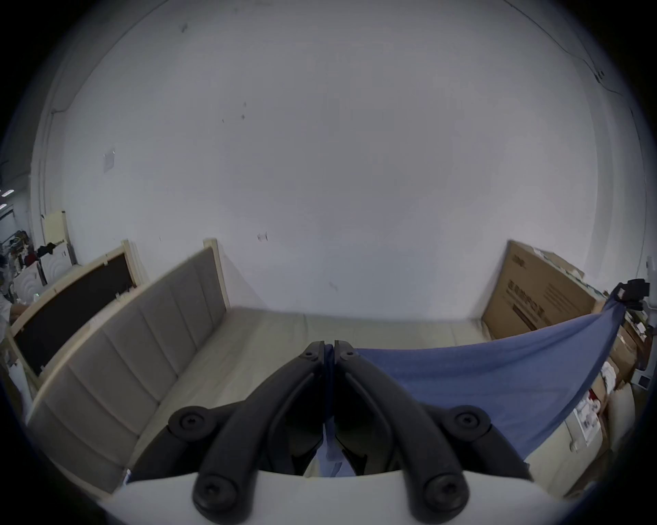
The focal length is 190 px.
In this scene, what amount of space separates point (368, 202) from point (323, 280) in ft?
1.33

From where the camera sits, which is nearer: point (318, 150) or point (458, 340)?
point (318, 150)

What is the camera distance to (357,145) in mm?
666

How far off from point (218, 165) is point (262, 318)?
775 millimetres

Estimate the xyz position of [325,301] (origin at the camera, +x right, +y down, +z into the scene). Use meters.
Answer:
(-0.014, 0.192, 0.954)

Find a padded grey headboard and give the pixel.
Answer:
(143,333)

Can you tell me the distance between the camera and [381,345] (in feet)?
2.62

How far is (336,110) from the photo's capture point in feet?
2.01

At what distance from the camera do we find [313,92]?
1.909 feet

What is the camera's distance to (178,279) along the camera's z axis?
604mm

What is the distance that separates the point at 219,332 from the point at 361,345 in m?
0.67

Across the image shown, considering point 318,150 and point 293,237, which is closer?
point 318,150

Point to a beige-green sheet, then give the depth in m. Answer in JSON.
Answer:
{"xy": [255, 340], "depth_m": 0.793}

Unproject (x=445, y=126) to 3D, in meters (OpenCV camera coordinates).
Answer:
(0.483, -0.568, 0.579)

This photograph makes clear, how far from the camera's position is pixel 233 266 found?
91.6 cm

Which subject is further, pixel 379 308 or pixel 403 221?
pixel 379 308

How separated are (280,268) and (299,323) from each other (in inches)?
11.29

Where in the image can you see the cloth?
[498,373]

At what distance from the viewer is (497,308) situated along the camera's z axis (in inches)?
31.21

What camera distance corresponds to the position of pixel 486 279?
2.727 feet
